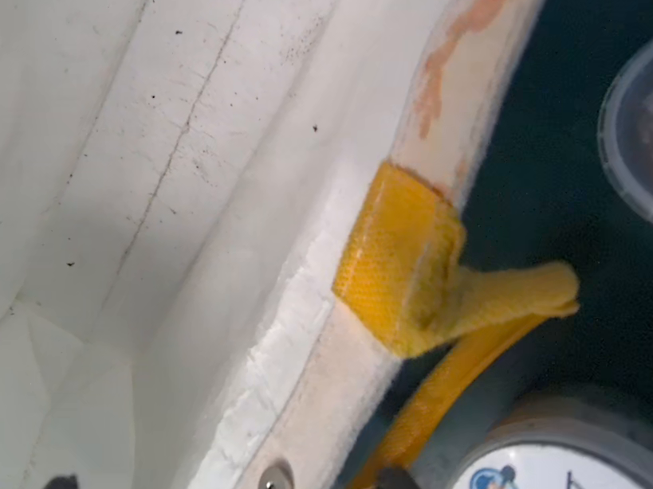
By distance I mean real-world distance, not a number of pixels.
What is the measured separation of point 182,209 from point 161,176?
0.076 feet

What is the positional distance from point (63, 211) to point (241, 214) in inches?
4.79

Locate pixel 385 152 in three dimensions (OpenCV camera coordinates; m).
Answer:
(0.012, -0.020, 0.127)

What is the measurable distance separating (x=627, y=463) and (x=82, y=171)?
0.939 feet

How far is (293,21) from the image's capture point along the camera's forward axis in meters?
0.285

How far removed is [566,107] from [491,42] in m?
0.178

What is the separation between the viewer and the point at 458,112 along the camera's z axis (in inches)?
4.67

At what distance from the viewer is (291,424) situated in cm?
12.6

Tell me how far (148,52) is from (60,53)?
0.195ft

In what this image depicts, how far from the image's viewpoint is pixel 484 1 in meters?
0.120

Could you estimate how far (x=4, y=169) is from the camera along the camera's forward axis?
24.9 cm

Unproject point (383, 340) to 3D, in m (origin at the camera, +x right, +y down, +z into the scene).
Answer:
(0.010, 0.018, 0.119)

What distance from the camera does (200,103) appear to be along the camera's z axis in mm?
306

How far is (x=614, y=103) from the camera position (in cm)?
21.4

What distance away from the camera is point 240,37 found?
11.60 inches

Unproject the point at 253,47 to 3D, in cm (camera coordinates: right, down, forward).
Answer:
(-4.2, -10.4, 29.5)

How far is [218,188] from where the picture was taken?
1.037ft
